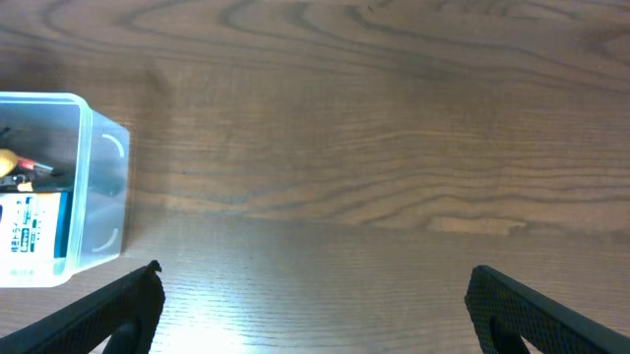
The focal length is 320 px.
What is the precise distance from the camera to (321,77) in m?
0.41

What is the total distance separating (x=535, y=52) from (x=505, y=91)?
0.07 meters

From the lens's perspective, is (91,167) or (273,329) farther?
(273,329)

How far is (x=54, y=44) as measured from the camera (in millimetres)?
424

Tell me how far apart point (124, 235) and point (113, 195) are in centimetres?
5.8

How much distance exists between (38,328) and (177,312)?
367 mm

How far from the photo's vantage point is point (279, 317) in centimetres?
37.9

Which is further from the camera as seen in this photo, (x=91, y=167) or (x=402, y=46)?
(x=402, y=46)

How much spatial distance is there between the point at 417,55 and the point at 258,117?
8.81 inches

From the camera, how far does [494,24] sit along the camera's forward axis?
422 millimetres

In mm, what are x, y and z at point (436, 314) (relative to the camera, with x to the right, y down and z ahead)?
(148, 165, 378)

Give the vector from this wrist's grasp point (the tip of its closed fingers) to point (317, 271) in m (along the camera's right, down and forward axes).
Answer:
(0.007, 0.081, 0.291)

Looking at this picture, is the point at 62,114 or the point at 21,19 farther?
the point at 21,19

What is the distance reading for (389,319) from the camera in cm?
37.8

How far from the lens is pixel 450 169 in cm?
39.9

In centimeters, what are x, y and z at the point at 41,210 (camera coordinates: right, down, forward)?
(-31.7, 4.1, 37.1)

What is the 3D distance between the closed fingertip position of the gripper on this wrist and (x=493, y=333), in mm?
49

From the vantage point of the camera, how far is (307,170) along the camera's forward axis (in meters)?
0.40

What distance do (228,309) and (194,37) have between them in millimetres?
351

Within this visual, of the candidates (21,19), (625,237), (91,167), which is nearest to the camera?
(91,167)

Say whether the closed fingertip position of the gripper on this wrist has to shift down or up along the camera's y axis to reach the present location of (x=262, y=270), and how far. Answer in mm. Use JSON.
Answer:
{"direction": "down", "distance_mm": 80}

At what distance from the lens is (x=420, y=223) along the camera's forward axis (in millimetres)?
391

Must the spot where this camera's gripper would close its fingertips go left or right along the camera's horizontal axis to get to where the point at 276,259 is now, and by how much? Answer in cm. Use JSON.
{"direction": "left", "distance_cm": 4.3}

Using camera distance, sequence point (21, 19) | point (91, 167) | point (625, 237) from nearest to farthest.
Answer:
point (91, 167)
point (625, 237)
point (21, 19)

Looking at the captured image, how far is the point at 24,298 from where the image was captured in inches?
15.12

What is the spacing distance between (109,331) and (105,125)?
347mm

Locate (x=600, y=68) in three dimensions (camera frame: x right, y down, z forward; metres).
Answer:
(0.378, -0.141, 0.414)
